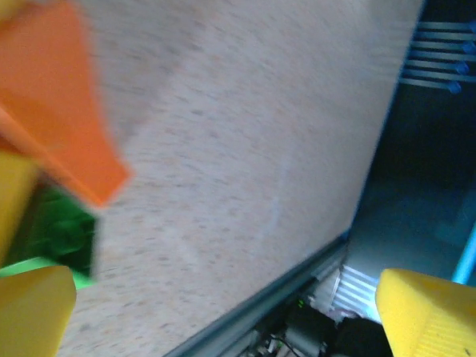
how far sideways is the orange slope @ (x=30, y=86) from the tool tip
Round it. Reply in plain English.
=> It comes to 0.05 m left.
How far to go forward till I'm level with the orange slope @ (x=30, y=86)? Round it. Reply in plain English.
=> 0.02 m from the fingertips.
What's the vertical misalignment between the gripper heading and the orange slope @ (x=30, y=86), seen in the wrist cam? Round it. Reply in plain English.
=> Should be 0.05 m up.
